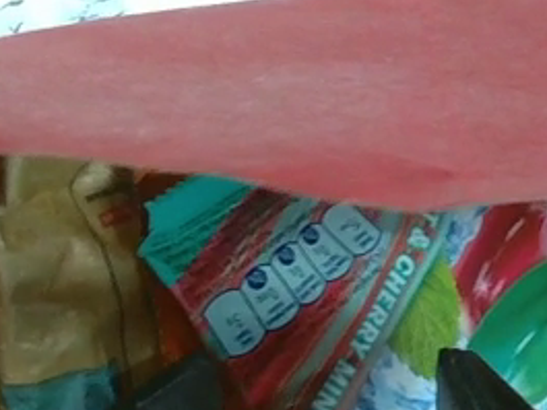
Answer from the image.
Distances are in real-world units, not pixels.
distance the spot at pixel (x=395, y=252) to the spot at pixel (x=469, y=400): 6.3 cm
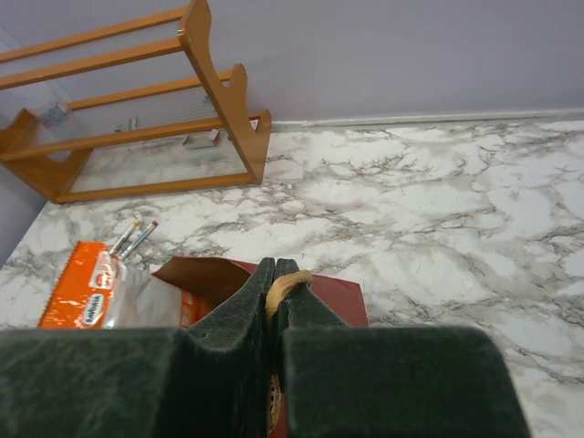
distance the spot at pixel (x=476, y=375) to the spot at pixel (x=546, y=306): 52.3 cm
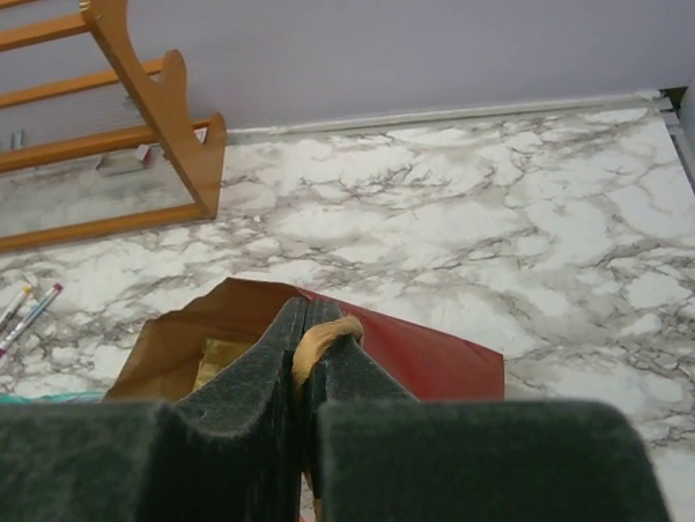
distance the spot at pixel (x=66, y=225) to the spot at pixel (x=350, y=280): 43.3 cm
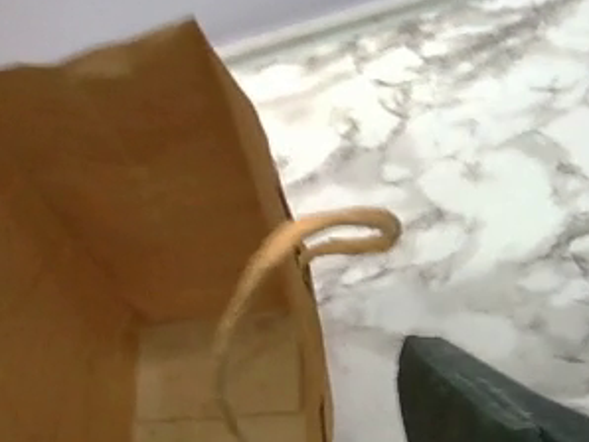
distance the spot at pixel (x=234, y=395) to the spot at pixel (x=78, y=314): 11.9 cm
